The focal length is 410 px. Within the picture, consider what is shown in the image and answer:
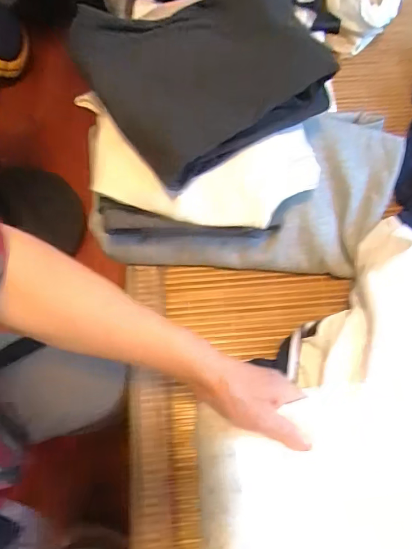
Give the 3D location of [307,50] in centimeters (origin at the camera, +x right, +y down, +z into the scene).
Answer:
(9.9, -21.5, 41.5)

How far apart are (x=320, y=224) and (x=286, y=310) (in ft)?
0.407

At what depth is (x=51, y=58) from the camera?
124.7 centimetres

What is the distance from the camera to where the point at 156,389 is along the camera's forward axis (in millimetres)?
516

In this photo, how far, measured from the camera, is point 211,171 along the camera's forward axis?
1.529ft

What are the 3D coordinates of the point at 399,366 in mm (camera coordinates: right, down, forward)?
(229, 110, 471)

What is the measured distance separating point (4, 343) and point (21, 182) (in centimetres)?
64.3

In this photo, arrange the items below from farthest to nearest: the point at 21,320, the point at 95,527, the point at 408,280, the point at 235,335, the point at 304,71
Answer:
the point at 95,527, the point at 235,335, the point at 408,280, the point at 304,71, the point at 21,320

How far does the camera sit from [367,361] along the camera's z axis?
47.0 cm

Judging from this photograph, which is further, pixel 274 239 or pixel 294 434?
pixel 274 239

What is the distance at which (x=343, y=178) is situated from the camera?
55.3cm

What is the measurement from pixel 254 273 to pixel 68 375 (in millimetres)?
273

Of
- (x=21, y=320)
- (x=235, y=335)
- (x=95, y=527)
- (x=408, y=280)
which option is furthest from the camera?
(x=95, y=527)

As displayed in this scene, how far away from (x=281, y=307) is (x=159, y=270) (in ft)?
0.584

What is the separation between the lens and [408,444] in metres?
0.443

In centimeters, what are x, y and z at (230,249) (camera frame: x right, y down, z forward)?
(3.4, -3.1, 55.8)

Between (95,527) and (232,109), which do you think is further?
(95,527)

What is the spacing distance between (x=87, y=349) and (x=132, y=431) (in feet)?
0.629

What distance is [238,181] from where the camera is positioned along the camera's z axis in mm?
471

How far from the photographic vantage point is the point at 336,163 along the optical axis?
1.812ft

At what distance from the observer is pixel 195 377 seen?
0.357 metres

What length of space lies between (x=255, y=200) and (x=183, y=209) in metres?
0.082
